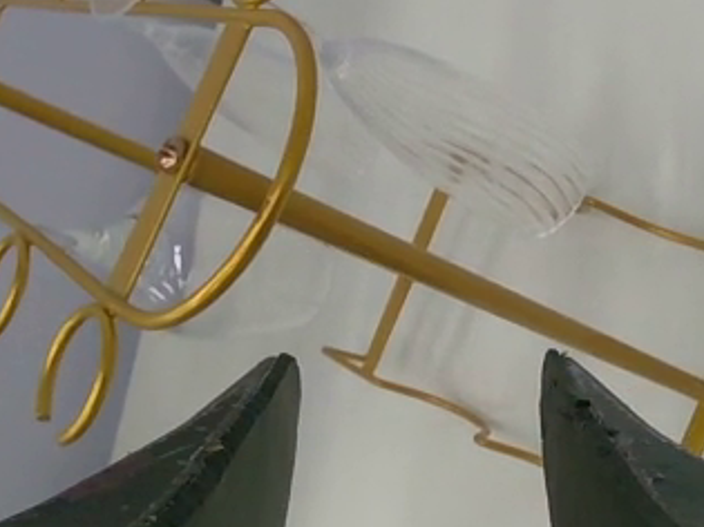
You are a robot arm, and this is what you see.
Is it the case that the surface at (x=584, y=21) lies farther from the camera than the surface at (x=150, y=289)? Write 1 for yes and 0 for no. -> 1
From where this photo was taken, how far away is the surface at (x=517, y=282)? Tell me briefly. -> Estimated at 22.1 in.
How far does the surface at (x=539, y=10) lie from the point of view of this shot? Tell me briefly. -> Estimated at 24.4 in.
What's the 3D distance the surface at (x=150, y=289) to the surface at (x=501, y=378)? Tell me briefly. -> Approximately 14.1 in.
